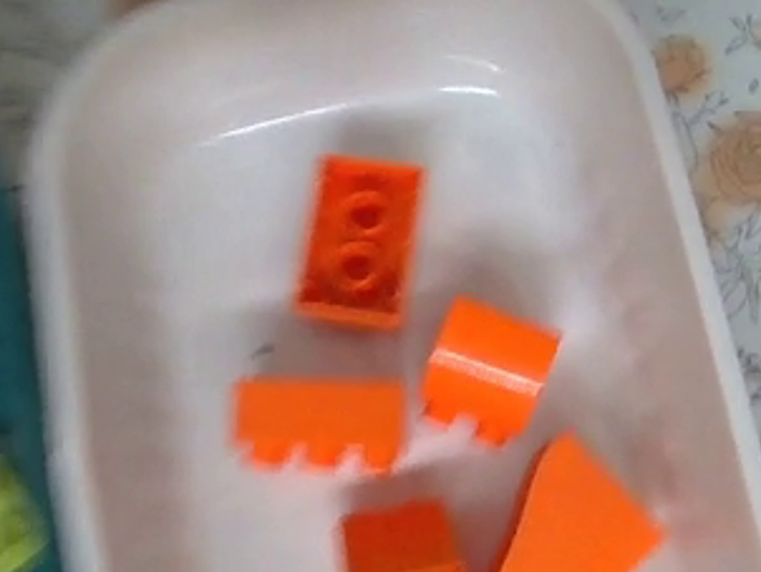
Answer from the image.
**Question:** real length of the orange lego near (364, 217)?
Options: 2.0 inches | 0.3 inches | 0.6 inches | 1.1 inches
**Answer:** 2.0 inches

**Question:** Jaw opening for the orange lego near (364, 217)?
Options: 2.3 inches | 1.2 inches
**Answer:** 1.2 inches

**Question:** please estimate depth for the orange lego near (364, 217)
Options: 11.6 inches | 19.0 inches | 31.1 inches
**Answer:** 11.6 inches

